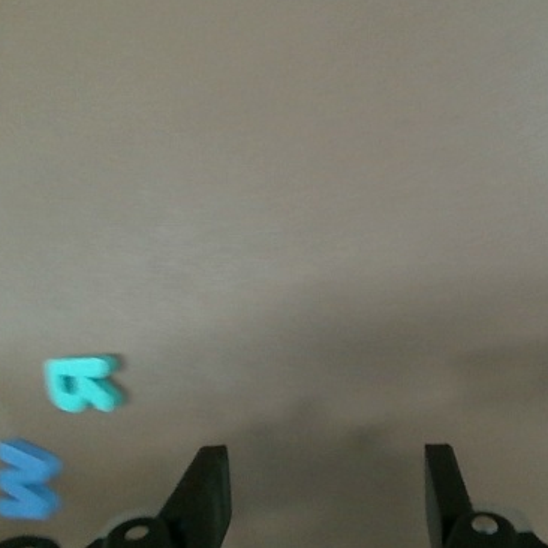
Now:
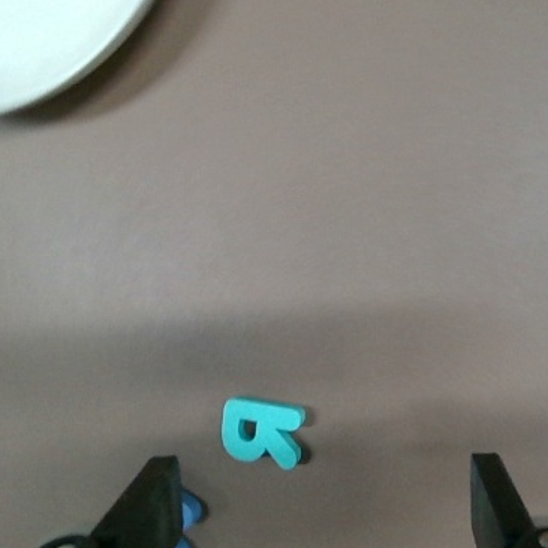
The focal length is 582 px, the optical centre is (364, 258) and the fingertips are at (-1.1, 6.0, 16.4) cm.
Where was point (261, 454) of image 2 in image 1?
[84, 403]
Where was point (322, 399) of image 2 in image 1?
[130, 346]
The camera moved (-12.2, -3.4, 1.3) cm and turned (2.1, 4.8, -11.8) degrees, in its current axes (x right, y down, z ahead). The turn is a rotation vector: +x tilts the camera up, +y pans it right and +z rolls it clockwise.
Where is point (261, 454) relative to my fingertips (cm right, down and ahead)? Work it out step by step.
In image 1: (84, 403)
Lens distortion: small
With the camera's turn undone = (84, 403) rotated by (-2.1, -4.8, 11.8) degrees = (-9, 364)
Shift in x = -9 - 261 = -270 px
Pixels from centre = -9 - 364 = -373 px
Depth = (focal length * move right - pixels from centre * move ahead) / shift = (582 * (-12.2) - (-373) * 1.3) / (-270) = (-7100.4 - (-484.9)) / (-270) = -6615.5 / (-270) = 24.5 cm
Right of the camera = (x - centre x) * depth / focal length = (261 - 364) * 24.5 / 582 = -4.3 cm
Down from the camera = (y - centre y) * depth / focal length = (454 - 258) * 24.5 / 582 = 8.3 cm
From the fingertips = (right, down, depth) - fingertips = (-4.3, 8.3, 24.5) - (-1.1, 6.0, 16.4) = (-3.2, 2.3, 8.1) cm
If I closed now, would that point be between the fingertips? no
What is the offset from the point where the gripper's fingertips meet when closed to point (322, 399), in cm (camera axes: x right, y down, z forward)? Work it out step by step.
In image 1: (130, 346)
Lens distortion: small
With the camera's turn undone = (130, 346) rotated by (-2.1, -4.8, 11.8) degrees = (54, 315)
Shift in x = 54 - 322 = -268 px
Pixels from centre = 54 - 364 = -310 px
Depth = (focal length * move right - pixels from centre * move ahead) / shift = (582 * (-12.2) - (-310) * 1.3) / (-268) = (-7100.4 - (-403)) / (-268) = -6697.4 / (-268) = 25.0 cm
Right of the camera = (x - centre x) * depth / focal length = (322 - 364) * 25.0 / 582 = -1.8 cm
Down from the camera = (y - centre y) * depth / focal length = (399 - 258) * 25.0 / 582 = 6.1 cm
From the fingertips = (right, down, depth) - fingertips = (-1.8, 6.1, 25.0) - (-1.1, 6.0, 16.4) = (-0.7, 0.1, 8.6) cm
If I closed now, would that point be between the fingertips? no
